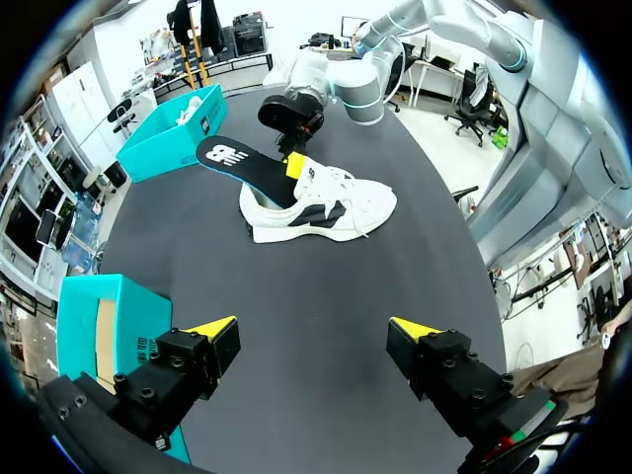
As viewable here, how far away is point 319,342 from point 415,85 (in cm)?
383.7

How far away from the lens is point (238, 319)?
12.32 inches

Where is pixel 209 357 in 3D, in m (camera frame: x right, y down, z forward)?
(-0.042, 0.046, 0.067)

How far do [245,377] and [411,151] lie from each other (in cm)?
67.7

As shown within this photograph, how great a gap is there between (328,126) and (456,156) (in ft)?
6.528

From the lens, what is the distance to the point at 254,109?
2.206ft

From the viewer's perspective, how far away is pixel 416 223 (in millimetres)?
402

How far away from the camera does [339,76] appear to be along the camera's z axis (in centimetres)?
32.7

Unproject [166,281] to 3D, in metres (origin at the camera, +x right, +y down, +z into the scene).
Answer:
(-0.299, 0.080, 0.340)

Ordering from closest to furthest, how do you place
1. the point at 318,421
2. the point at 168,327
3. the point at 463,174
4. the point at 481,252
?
the point at 318,421
the point at 168,327
the point at 481,252
the point at 463,174

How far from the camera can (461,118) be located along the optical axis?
2.339m

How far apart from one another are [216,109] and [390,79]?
212.1 cm

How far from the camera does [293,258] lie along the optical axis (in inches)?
14.44

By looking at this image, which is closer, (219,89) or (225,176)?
(225,176)

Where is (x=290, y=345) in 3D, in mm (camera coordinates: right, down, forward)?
(-36, 160, 295)

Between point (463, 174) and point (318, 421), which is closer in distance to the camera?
point (318, 421)

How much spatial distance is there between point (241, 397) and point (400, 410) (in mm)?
256

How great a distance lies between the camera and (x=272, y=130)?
57.5cm

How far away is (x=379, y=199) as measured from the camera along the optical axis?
36.5cm

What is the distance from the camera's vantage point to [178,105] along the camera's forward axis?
58.9 cm

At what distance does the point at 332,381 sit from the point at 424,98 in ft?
13.292

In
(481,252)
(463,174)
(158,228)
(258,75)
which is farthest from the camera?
(258,75)

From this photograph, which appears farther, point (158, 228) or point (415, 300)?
point (158, 228)
